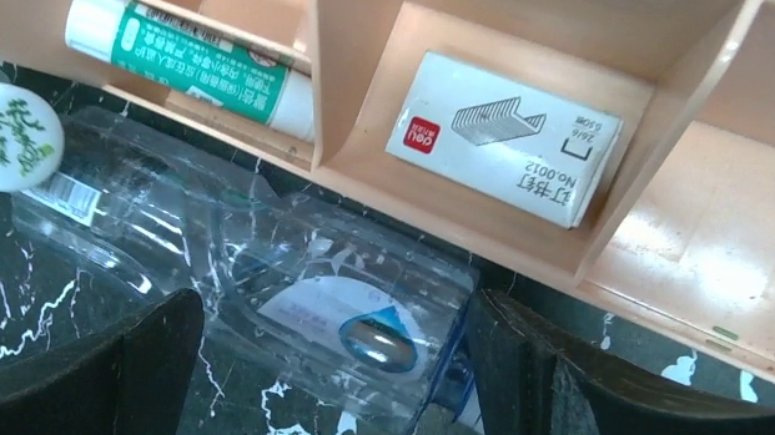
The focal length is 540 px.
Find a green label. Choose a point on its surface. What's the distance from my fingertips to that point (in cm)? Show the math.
Where the fingertips would meet: pixel (332, 299), depth ≈ 14.9 cm
Green label: pixel (165, 50), depth ≈ 15.1 cm
Forward = object depth - fingertip depth = 15.1 - 14.9 = 0.2 cm
Right of the fingertips ≈ -4.7 cm
Down from the fingertips ≈ -7.0 cm
Straight-line distance = √(forward² + right² + down²) = √(0.2² + (-4.7)² + (-7.0)²) = 8.4 cm
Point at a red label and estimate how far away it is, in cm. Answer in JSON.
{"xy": [422, 132], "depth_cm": 14.9}
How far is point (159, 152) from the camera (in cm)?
20.4
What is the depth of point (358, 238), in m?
0.194
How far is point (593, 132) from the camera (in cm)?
13.6
